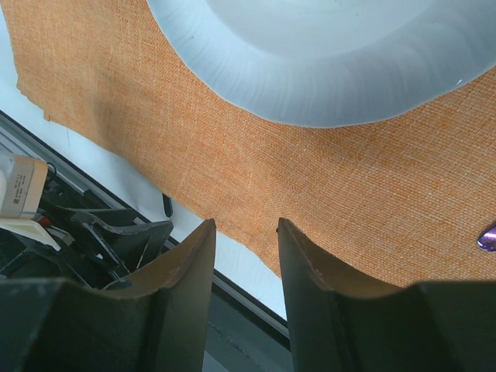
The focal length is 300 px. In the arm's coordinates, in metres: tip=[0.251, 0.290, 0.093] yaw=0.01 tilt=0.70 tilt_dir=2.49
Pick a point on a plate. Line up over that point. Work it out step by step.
Plate: at (310, 54)
Where the gripper would land: (305, 176)
Gap right in the image ≈ 0.006 m
Gap up in the image ≈ 0.075 m
Image right, in the arm's axes = (cos(yaw), sin(yaw)) = (cos(0.01), sin(0.01)) = (1.000, 0.010)
Image up, in the arm's axes = (-sin(yaw), cos(yaw)) = (-0.010, 1.000)
Move = gap right × image right + gap up × image up = 0.006 × (1.000, 0.010) + 0.075 × (-0.010, 1.000) = (0.005, 0.075) m
Target = tip + move = (0.251, 0.290) + (0.005, 0.075) = (0.256, 0.365) m
Length of the move = √(0.005² + 0.075²) = 0.075 m
Already lined up (within 0.02 m)? 0.075 ≥ 0.02, so no
